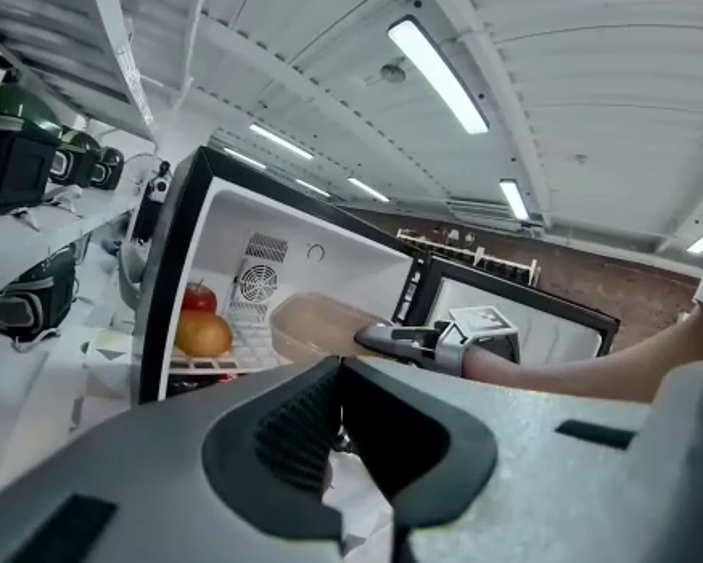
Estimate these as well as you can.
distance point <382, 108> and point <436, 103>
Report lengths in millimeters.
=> 698
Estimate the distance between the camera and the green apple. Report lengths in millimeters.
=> Green apple not visible.
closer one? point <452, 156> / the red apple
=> red apple
